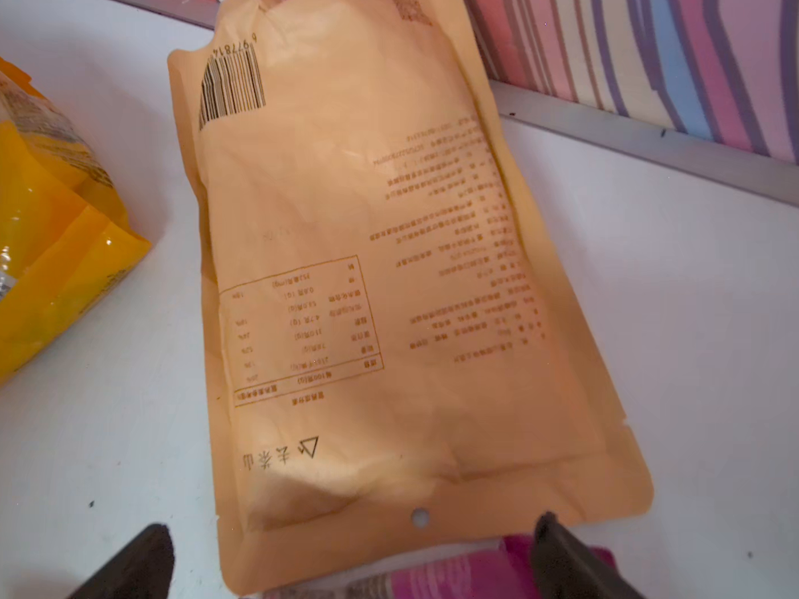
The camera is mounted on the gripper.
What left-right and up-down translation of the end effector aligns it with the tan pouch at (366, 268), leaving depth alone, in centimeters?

right 1.1 cm; up 3.1 cm

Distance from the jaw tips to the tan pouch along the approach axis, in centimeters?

10.4 cm

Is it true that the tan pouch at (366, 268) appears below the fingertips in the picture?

no

